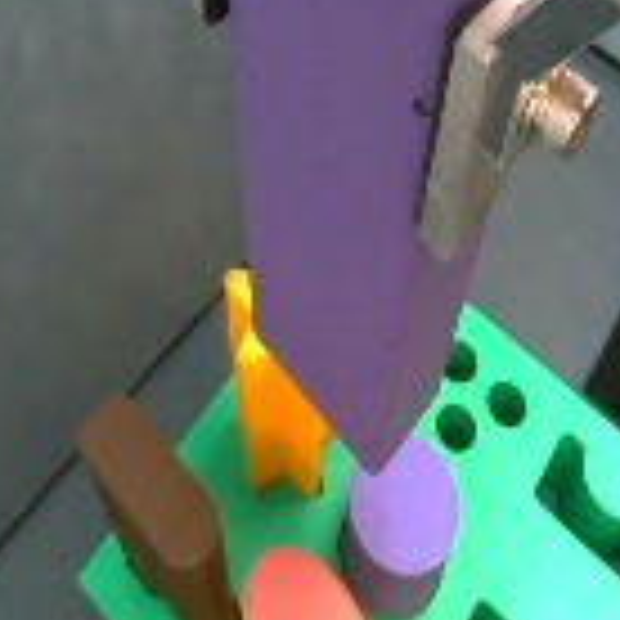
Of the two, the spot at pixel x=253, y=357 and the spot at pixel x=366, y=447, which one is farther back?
spot at pixel x=253, y=357
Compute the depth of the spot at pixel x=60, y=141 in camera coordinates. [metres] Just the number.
0.404
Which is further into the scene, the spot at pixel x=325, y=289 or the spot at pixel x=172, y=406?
spot at pixel x=172, y=406
